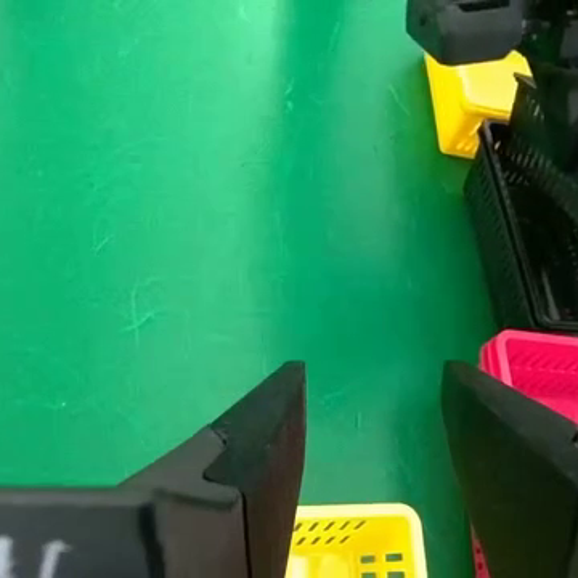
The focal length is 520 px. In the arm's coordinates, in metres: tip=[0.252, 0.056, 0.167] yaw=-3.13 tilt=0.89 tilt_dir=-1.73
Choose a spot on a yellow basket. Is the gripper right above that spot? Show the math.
Yellow basket: at (345, 545)
Spot straight below the gripper: (276, 494)
Offset right in the picture: about 0.032 m
Offset up in the picture: about -0.023 m
Picture right, in the arm's axes = (cos(yaw), sin(yaw)) = (cos(-3.13), sin(-3.13)) = (-1.000, -0.012)
Picture up, in the arm's axes = (-sin(yaw), cos(yaw)) = (0.012, -1.000)
Move = offset right * picture right + offset up * picture up = 0.032 * (-1.000, -0.012) + (-0.023) * (0.012, -1.000) = (-0.032, 0.023) m
Goal = tip + move = (0.252, 0.056) + (-0.032, 0.023) = (0.220, 0.079) m
Distance to move = sqrt((-0.032)^2 + 0.023^2) = 0.039 m
Lined up (within 0.02 m)? 0.039 >= 0.02, so no
